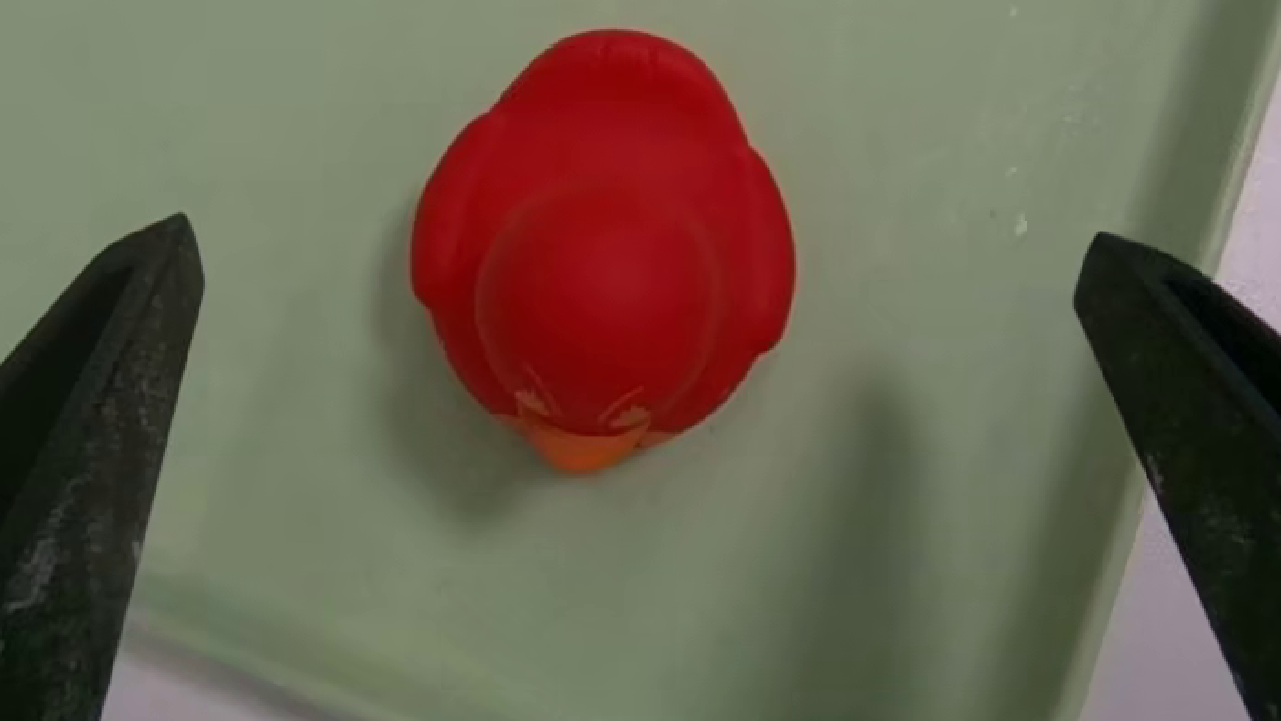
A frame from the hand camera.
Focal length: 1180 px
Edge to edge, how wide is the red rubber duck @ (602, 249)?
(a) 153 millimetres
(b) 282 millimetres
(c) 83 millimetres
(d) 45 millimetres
(d)
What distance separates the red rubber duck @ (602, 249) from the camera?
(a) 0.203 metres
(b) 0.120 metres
(b)
